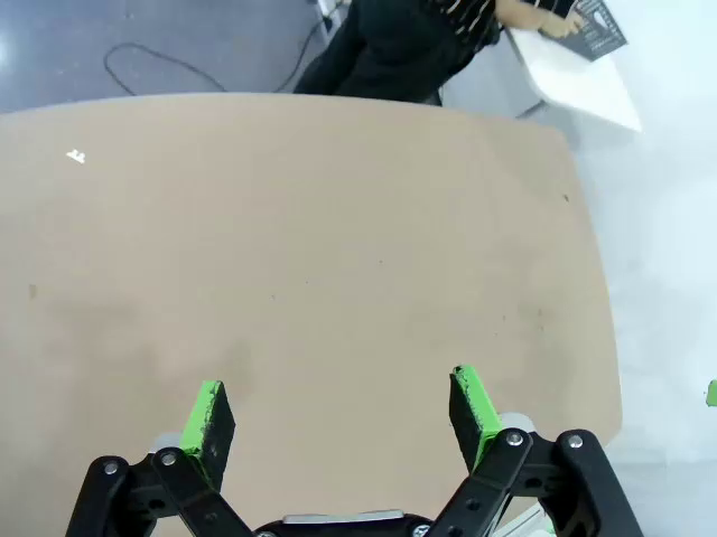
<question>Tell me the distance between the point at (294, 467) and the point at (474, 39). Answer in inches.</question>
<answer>28.6 in.</answer>
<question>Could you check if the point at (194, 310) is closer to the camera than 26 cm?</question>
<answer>No.</answer>
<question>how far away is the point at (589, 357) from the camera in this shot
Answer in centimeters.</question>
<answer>58.9 cm.</answer>
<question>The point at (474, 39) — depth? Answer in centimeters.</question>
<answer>63.5 cm.</answer>
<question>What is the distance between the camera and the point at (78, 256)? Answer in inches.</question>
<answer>11.9 in.</answer>
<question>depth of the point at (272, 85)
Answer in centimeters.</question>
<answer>142.5 cm.</answer>
